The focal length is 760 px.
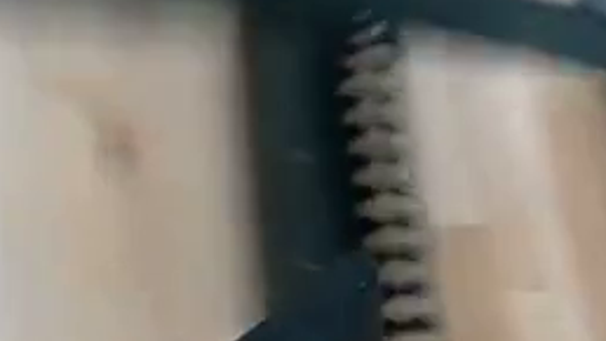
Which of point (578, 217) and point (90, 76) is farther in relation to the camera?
point (578, 217)

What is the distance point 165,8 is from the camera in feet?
1.081

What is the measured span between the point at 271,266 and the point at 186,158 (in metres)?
0.053

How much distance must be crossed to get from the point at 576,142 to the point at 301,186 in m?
0.195

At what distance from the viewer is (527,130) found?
414 millimetres

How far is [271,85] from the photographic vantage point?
33.4cm

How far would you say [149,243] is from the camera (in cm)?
29.1

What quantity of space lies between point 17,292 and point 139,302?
0.039 meters

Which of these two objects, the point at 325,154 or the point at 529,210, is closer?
the point at 325,154

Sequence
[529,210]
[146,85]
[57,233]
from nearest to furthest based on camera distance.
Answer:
[57,233], [146,85], [529,210]

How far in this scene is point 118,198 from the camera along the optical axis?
29.2 centimetres

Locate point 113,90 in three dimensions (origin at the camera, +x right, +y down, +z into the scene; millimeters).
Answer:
(-69, -30, 306)

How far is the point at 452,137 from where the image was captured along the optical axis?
1.256 ft

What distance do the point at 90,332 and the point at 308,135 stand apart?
0.116m

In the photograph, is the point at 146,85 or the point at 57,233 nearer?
the point at 57,233

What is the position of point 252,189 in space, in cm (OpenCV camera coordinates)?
(-1.9, 0.8, 31.8)

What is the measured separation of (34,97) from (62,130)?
1.5 cm

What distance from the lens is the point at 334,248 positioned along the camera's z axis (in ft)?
1.051

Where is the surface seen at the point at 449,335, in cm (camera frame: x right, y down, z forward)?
(6.6, 7.4, 33.9)

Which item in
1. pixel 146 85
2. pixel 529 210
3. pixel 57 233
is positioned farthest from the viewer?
pixel 529 210

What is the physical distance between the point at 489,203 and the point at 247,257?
0.451 feet

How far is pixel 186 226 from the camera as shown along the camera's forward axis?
300 millimetres

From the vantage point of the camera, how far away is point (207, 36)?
0.335 meters
